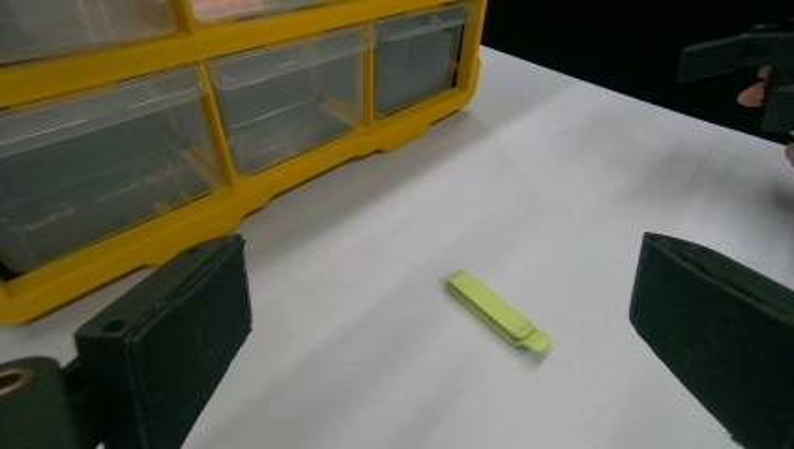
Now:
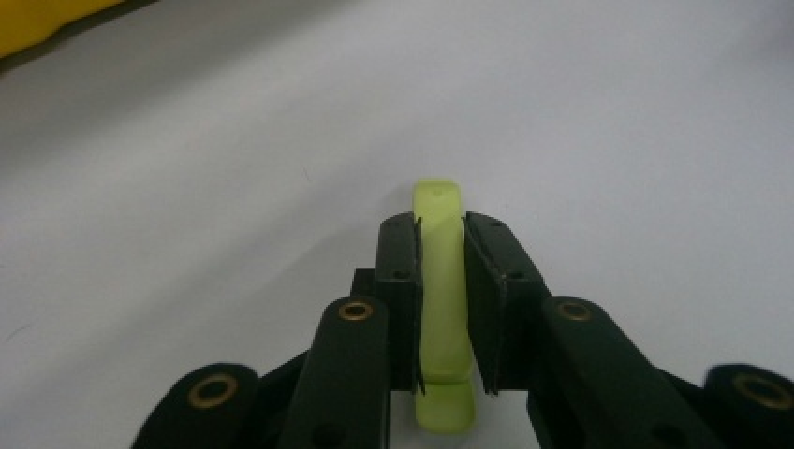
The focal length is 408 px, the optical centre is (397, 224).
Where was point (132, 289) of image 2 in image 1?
[333, 320]
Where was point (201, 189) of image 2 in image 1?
[356, 274]
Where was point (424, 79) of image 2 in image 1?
[458, 217]
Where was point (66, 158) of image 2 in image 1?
[282, 261]
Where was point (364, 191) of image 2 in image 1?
[439, 272]
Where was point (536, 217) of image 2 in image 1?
[527, 281]
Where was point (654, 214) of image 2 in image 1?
[586, 277]
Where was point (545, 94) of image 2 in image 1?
[522, 222]
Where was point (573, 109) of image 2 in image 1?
[538, 229]
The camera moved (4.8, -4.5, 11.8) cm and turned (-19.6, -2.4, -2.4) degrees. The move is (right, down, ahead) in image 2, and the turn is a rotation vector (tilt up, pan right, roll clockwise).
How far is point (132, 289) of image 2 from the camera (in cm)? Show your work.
Same point in image 1: (333, 320)
Lens distortion: small
Corrected for the turn = (333, 320) rotated by (19.6, 2.4, 2.4) degrees = (351, 176)
Shift in x = 351 − 132 = 219 px
Pixels from centre = 351 − 397 = -46 px
Depth = (focal length × move right − pixels from centre × move ahead) / shift = (408 × 4.8 − (-46) × 11.8) / 219 = (1958.4 − (-542.8)) / 219 = 2501.2 / 219 = 11.4 cm
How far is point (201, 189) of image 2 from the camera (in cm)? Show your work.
Same point in image 1: (356, 274)
Lens distortion: small
Corrected for the turn = (356, 274) rotated by (19.6, 2.4, 2.4) degrees = (374, 131)
Shift in x = 374 − 201 = 173 px
Pixels from centre = 374 − 397 = -23 px
Depth = (focal length × move right − pixels from centre × move ahead) / shift = (408 × 4.8 − (-23) × 11.8) / 173 = (1958.4 − (-271.4)) / 173 = 2229.8 / 173 = 12.9 cm
